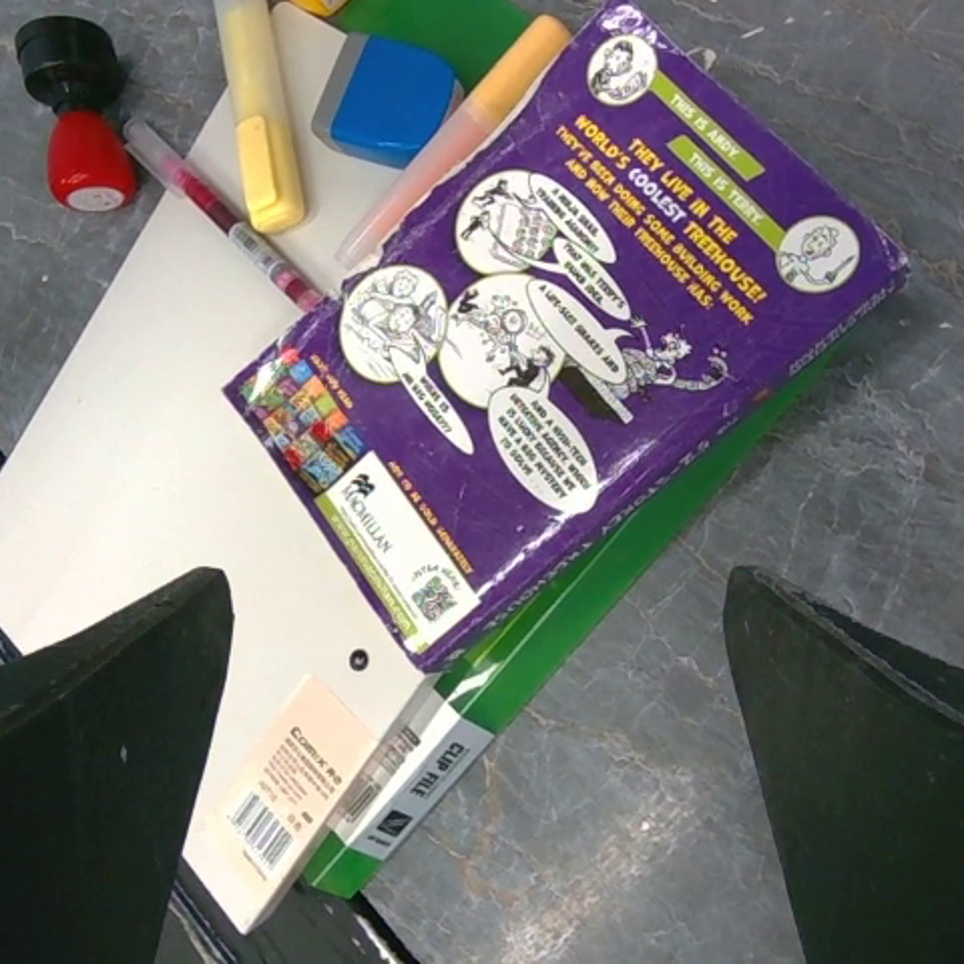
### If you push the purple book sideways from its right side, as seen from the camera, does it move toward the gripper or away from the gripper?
toward the gripper

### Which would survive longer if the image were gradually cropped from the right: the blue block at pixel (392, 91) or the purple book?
the blue block

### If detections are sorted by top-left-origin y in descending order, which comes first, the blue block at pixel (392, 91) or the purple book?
the purple book

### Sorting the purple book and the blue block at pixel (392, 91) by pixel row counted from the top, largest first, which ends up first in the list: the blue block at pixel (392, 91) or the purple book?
the purple book

